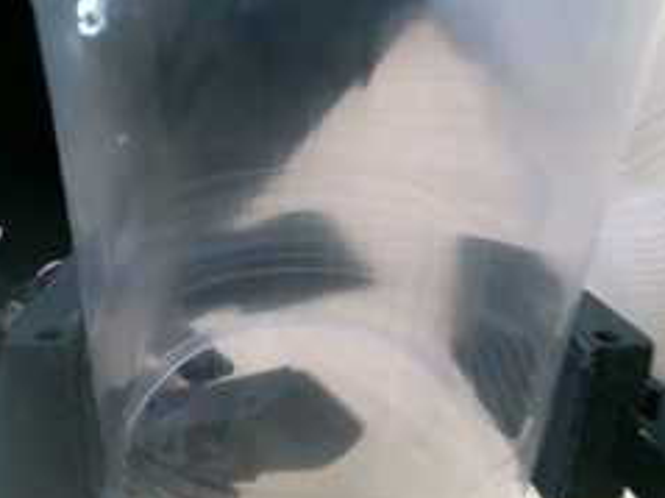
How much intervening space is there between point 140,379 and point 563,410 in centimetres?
5.4

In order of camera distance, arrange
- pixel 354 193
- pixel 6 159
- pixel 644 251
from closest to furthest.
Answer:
pixel 354 193, pixel 644 251, pixel 6 159

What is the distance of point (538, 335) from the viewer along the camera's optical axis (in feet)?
0.25

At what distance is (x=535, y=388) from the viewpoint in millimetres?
81

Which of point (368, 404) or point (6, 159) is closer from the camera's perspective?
point (368, 404)

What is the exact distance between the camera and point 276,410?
2.72 inches

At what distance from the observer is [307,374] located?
0.07 m

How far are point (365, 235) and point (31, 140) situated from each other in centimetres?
119.5

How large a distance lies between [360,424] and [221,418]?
1.6cm

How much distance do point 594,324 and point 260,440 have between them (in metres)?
0.04

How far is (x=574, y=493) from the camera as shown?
8.3 centimetres

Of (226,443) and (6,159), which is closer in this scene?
(226,443)

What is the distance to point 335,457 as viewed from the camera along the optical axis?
72 mm

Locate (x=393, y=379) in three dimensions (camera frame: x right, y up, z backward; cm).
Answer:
(0.7, -1.5, -7.1)

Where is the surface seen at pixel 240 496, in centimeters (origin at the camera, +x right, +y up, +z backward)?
(-1.1, -3.0, -7.1)

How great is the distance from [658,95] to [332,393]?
0.13 m

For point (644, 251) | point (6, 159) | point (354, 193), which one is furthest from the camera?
point (6, 159)

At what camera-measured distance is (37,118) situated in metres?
1.09

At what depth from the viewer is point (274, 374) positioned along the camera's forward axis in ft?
0.22

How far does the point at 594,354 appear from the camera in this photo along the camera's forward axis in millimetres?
78

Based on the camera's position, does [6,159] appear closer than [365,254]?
No

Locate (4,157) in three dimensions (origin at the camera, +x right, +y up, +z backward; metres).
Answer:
(-0.619, 0.174, -1.064)
